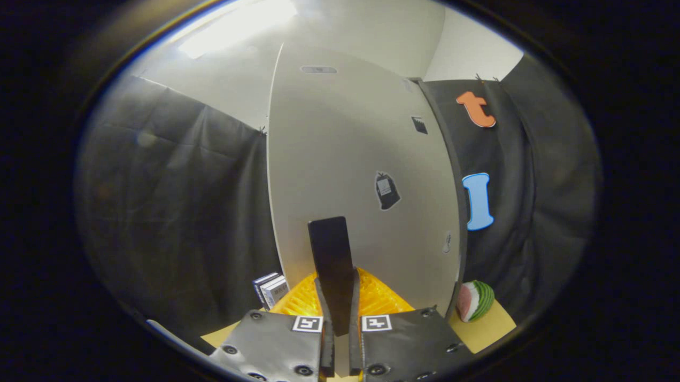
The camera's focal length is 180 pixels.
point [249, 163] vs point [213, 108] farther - point [249, 163]
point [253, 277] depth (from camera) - 79 centimetres
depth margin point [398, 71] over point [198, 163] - 86 centimetres
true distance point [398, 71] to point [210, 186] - 222 centimetres
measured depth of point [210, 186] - 70 centimetres
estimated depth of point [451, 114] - 62 centimetres
